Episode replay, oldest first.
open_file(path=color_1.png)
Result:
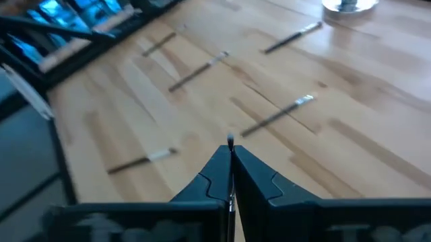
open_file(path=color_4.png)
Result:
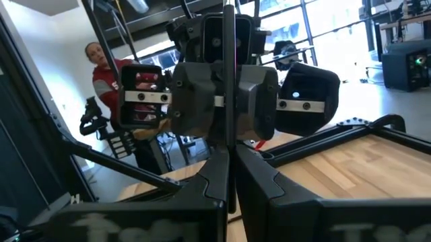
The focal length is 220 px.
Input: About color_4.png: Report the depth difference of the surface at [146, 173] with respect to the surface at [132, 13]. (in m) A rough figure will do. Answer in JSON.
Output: {"value_m": -3.22}
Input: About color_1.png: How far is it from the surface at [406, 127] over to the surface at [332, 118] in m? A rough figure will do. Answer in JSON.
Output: {"value_m": 0.09}
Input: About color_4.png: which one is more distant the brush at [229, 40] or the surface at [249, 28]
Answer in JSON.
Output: {"value": "surface at [249, 28]"}
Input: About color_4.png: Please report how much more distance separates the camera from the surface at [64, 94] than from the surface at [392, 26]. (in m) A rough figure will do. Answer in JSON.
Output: {"value_m": 0.57}
